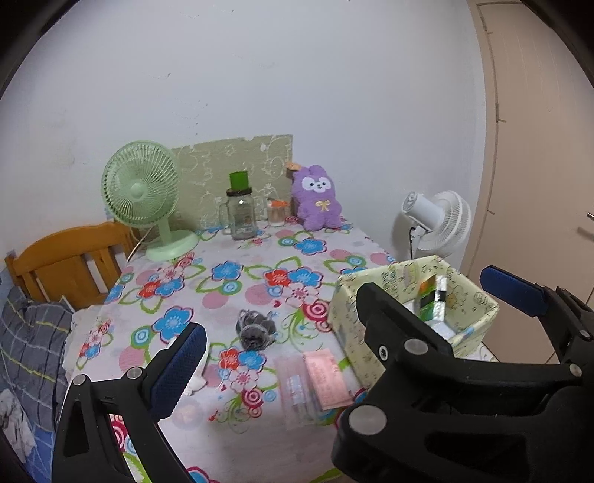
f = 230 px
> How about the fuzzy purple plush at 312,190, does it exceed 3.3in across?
yes
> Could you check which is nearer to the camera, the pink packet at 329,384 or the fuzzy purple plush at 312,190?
the pink packet
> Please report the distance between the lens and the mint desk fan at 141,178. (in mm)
398mm
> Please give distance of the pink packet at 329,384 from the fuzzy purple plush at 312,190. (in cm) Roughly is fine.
55cm
